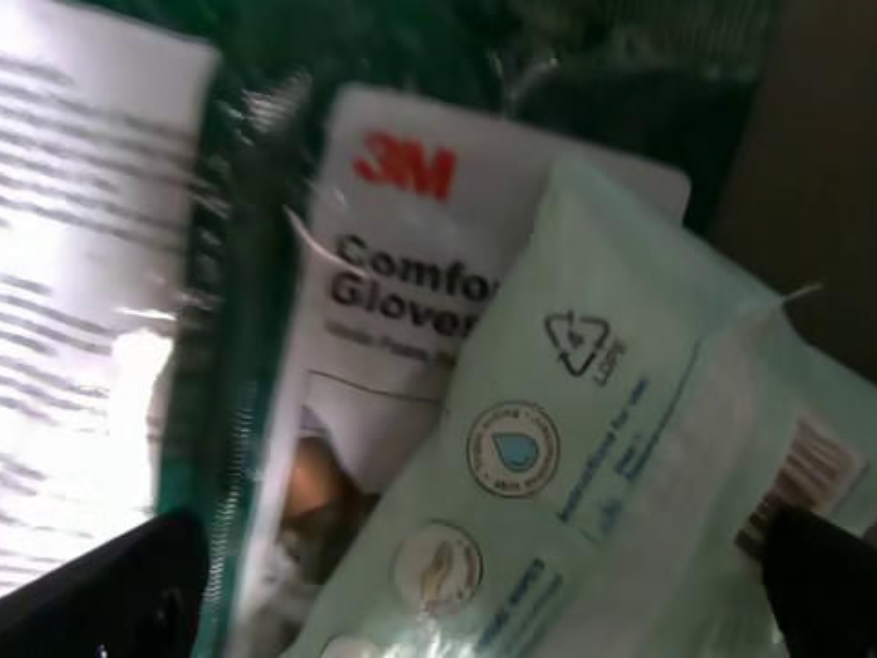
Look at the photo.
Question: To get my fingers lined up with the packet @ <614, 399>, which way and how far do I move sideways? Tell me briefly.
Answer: Just about 0.022 metres to the right.

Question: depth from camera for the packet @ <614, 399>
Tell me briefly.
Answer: I'd estimate 0.092 metres.

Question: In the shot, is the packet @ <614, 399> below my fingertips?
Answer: No.

